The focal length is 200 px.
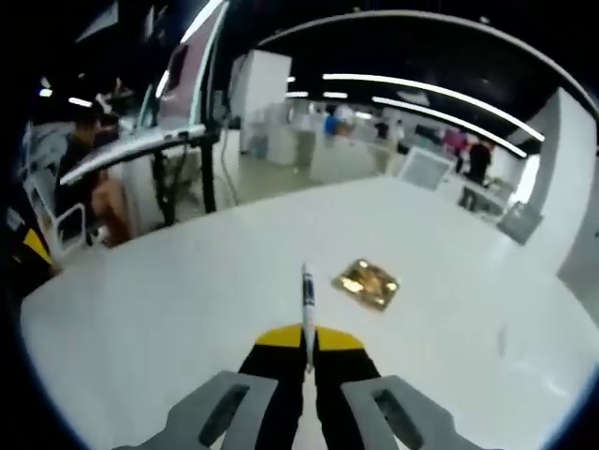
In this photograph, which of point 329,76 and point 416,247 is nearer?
point 416,247

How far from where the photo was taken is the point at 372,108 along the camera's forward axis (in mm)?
3474

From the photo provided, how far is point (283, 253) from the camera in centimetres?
24.5

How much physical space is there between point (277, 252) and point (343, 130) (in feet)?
8.381

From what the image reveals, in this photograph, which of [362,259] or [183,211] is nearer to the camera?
[362,259]

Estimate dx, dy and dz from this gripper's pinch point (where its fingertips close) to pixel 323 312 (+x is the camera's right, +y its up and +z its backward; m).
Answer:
(0.000, -0.019, -0.051)

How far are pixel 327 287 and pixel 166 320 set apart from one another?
0.556 feet

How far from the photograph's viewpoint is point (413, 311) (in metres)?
0.188

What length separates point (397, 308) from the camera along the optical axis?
190mm

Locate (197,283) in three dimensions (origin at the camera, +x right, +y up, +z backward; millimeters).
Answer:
(-119, -52, -181)

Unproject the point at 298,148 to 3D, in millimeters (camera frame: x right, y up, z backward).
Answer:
(-205, 1349, -2936)

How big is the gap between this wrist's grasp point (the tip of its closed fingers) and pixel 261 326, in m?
0.066

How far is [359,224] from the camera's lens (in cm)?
34.1

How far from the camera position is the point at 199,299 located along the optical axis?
16.4cm

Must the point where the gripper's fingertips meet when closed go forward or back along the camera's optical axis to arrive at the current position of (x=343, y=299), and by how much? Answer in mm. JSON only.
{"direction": "forward", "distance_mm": 68}

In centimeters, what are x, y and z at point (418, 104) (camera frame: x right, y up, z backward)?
(221.7, 266.4, -300.2)

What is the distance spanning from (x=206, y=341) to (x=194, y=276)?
0.271ft

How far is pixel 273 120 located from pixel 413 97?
2.872 metres

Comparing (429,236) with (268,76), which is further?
(268,76)

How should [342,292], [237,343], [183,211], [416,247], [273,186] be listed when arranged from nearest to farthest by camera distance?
1. [237,343]
2. [342,292]
3. [416,247]
4. [183,211]
5. [273,186]

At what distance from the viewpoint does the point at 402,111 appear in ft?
10.591

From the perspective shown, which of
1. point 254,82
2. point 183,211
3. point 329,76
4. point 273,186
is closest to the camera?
point 183,211

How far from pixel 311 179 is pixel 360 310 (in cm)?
263.0

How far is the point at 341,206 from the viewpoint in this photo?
1.293ft

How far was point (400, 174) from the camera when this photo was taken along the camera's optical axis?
50.63 inches

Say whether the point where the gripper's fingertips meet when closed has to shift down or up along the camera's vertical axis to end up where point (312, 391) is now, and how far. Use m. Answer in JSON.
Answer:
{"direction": "down", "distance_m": 0.060}

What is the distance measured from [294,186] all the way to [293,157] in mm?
894
